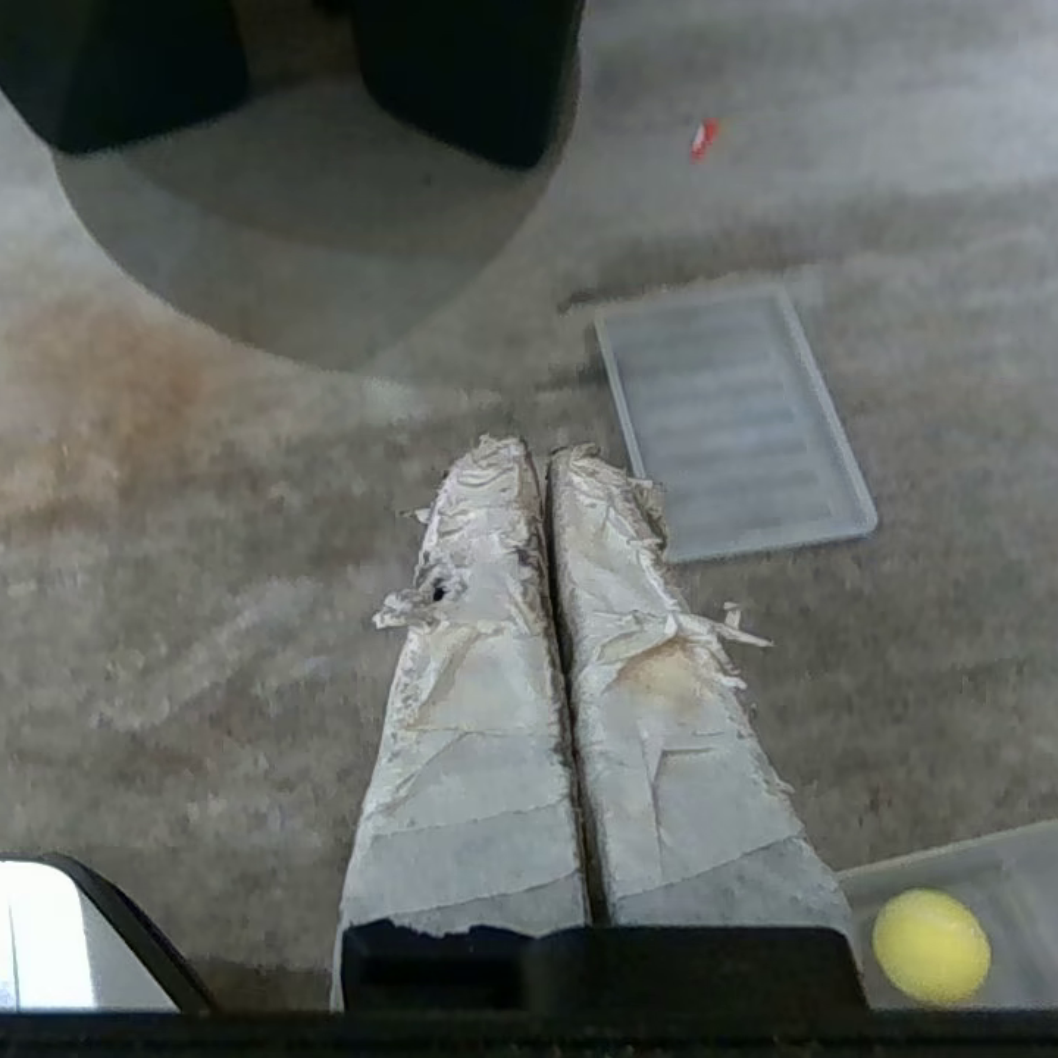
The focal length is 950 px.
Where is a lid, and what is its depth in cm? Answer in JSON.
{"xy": [731, 422], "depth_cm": 82.4}
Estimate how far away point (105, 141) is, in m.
1.044
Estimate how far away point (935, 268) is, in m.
0.901
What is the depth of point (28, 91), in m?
0.968
